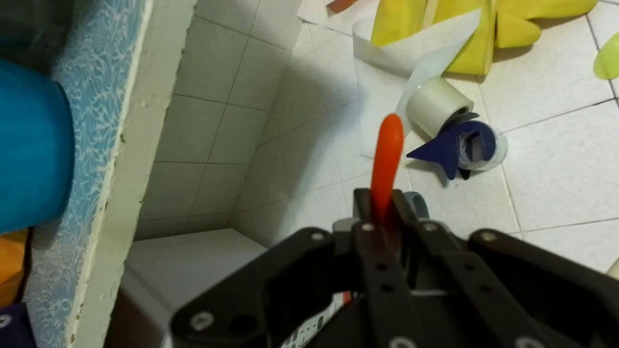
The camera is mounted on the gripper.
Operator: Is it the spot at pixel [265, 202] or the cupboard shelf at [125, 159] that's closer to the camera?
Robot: I'd say the cupboard shelf at [125, 159].
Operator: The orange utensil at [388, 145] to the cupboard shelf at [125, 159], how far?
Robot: 13.5 cm or so.
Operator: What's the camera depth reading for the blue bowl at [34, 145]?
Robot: Close to 19.8 cm.
